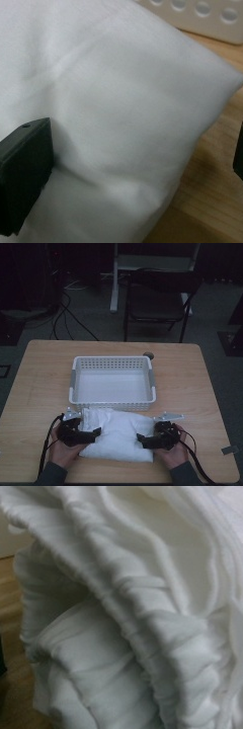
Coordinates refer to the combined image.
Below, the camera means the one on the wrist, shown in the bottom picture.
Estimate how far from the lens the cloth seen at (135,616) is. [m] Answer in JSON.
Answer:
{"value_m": 0.056}
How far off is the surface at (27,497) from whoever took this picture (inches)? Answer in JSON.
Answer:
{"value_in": 2.4}
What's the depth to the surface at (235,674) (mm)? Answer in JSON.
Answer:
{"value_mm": 58}
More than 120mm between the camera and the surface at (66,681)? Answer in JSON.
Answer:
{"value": false}
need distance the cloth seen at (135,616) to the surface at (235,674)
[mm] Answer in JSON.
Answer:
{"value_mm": 25}
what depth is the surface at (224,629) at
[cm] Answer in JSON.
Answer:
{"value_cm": 5.9}
